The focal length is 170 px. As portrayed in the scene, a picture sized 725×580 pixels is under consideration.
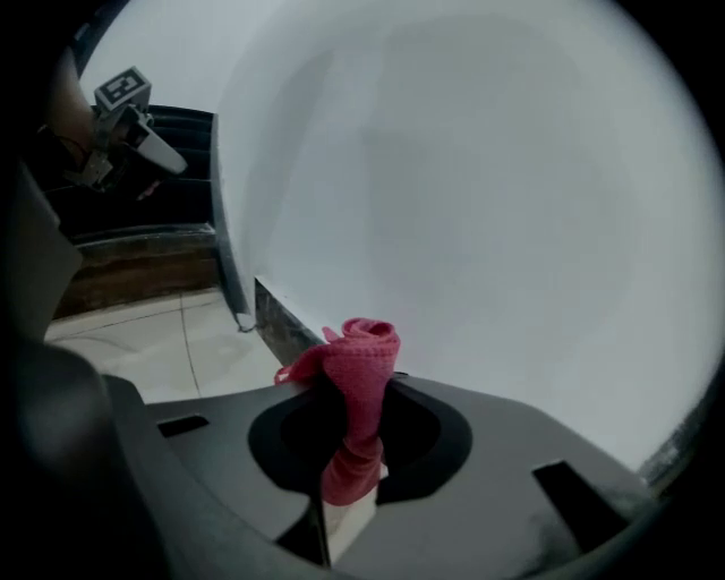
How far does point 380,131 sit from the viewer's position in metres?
0.130

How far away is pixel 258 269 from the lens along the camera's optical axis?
0.971 feet

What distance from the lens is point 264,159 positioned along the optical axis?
0.829 ft

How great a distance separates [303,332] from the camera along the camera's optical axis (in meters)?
0.204

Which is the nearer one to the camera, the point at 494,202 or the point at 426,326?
the point at 494,202

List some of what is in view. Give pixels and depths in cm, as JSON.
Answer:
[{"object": "bunched cloth", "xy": [360, 360], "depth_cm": 8.0}, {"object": "baseboard", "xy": [283, 324], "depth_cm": 23.2}]

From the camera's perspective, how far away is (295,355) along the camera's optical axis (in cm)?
22.6

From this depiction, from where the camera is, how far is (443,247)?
0.394 ft

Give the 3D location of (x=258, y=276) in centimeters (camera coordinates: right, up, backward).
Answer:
(-19.3, 1.6, -28.4)

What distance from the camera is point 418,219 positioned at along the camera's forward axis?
0.417ft

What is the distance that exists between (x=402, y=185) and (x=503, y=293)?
0.377 ft

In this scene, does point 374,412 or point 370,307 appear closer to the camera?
point 374,412

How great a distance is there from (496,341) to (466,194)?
0.362 feet

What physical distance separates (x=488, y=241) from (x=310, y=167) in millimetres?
212

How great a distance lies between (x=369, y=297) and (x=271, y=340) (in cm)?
21.7

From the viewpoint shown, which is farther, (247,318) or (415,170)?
(247,318)

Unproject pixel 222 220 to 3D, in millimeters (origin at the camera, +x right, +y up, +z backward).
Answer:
(-398, 183, -381)

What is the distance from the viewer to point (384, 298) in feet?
0.505
